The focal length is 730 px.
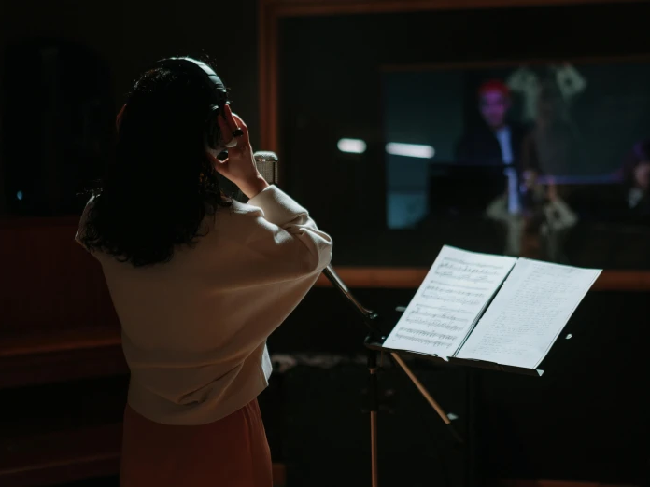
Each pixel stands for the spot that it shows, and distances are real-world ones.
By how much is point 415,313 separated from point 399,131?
134cm

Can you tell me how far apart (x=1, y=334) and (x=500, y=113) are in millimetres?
2174

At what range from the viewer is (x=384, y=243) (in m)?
3.22

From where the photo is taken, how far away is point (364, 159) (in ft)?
10.5

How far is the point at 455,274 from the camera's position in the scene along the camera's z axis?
206cm

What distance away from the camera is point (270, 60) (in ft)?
10.5

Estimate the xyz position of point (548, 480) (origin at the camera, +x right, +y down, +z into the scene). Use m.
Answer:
(0.99, 1.05, 3.27)

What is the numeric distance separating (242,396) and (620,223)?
6.83 feet

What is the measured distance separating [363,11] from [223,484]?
2.21m

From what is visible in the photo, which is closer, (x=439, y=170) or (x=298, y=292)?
(x=298, y=292)

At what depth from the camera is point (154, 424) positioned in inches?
61.6

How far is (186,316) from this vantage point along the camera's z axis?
1468mm

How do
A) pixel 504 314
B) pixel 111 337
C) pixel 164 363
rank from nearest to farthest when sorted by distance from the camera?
pixel 164 363 < pixel 504 314 < pixel 111 337

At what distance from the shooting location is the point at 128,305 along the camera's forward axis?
59.9 inches

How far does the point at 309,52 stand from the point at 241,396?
201cm

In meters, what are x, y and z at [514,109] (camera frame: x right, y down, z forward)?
(0.80, -0.57, 3.10)

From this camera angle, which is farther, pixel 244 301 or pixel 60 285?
pixel 60 285

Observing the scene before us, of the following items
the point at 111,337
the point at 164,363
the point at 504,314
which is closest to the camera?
the point at 164,363

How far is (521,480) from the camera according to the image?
3.28m

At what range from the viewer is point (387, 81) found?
10.4 feet

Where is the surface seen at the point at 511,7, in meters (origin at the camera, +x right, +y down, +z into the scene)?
(0.78, -0.98, 3.06)

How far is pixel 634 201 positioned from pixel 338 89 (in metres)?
1.33
